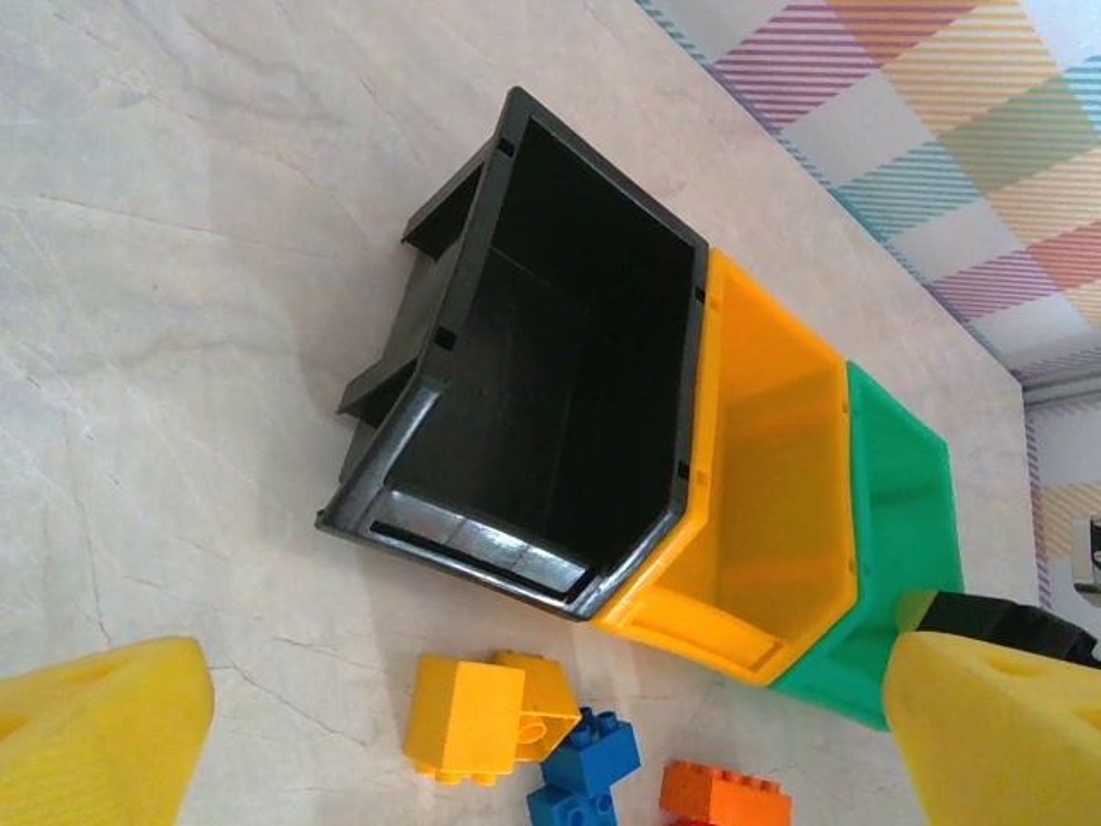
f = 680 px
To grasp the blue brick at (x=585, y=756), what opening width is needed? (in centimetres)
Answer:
3 centimetres.
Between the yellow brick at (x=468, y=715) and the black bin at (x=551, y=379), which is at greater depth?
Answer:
The black bin.
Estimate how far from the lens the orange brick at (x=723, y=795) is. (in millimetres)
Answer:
320 millimetres.
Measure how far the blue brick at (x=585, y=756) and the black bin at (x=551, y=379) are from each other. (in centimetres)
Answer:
17 centimetres.
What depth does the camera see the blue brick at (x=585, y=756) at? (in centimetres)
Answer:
28 centimetres.
